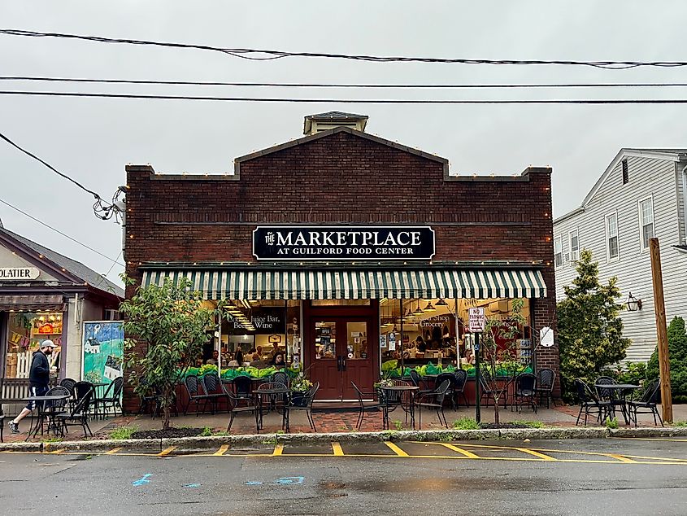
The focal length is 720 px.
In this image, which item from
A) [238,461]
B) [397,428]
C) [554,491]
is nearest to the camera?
[554,491]

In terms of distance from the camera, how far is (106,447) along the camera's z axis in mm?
13312

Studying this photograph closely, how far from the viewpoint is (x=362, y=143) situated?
59.9ft

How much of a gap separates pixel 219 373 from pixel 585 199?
17.7 metres

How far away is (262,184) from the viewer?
1792cm

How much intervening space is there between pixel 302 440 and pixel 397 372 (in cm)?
497

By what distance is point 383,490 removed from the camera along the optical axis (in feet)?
28.3

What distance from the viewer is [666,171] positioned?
76.1 ft

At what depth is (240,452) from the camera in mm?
12625

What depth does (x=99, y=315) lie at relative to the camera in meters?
19.2

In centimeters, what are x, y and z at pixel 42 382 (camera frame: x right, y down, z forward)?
(-635, 262, 1524)

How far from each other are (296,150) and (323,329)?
455cm

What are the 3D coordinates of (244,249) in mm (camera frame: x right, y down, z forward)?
(-2425, -209, 17656)

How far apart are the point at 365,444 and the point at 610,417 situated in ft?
17.8

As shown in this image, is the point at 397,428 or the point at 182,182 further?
the point at 182,182

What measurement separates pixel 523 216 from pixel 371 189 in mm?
3947

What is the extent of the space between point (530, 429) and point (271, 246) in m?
7.43

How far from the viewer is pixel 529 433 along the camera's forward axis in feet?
45.8

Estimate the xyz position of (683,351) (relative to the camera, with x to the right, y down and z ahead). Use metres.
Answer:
(9.62, 2.64, 20.45)

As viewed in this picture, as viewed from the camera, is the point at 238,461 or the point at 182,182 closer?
the point at 238,461

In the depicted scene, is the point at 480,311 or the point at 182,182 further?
the point at 182,182

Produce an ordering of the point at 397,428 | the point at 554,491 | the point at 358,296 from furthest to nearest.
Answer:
1. the point at 358,296
2. the point at 397,428
3. the point at 554,491

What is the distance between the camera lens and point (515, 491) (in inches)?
330
